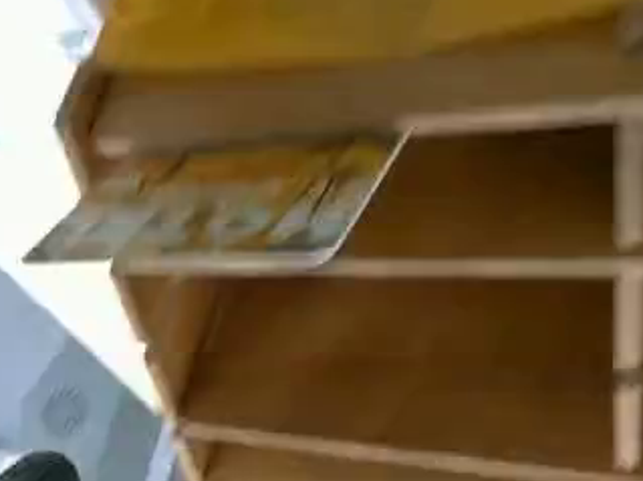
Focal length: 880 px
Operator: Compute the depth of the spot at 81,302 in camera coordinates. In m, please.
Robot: 0.405 meters
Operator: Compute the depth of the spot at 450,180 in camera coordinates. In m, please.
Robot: 0.172 meters
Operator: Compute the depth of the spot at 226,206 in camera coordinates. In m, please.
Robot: 0.143 meters
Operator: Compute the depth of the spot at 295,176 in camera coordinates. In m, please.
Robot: 0.146 meters
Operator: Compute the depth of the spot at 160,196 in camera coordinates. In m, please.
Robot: 0.152 meters
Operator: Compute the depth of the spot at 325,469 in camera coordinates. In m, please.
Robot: 0.218 meters
